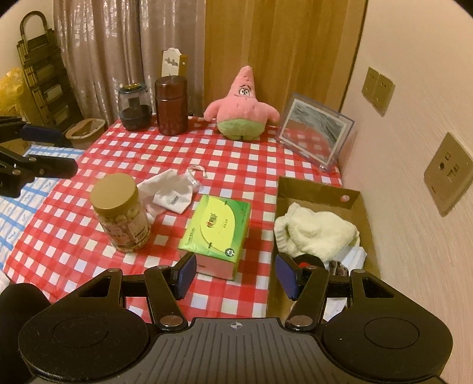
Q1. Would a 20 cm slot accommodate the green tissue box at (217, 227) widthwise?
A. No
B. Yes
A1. B

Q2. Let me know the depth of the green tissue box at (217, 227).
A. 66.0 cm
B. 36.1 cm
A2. B

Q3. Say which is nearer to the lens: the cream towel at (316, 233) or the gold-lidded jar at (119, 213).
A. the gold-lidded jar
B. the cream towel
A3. A

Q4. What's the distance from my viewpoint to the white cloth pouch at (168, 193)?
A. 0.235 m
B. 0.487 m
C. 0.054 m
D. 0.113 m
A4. B

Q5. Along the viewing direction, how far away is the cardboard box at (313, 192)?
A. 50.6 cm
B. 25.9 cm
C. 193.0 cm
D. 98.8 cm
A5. A

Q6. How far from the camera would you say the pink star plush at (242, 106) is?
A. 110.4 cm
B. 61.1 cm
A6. B

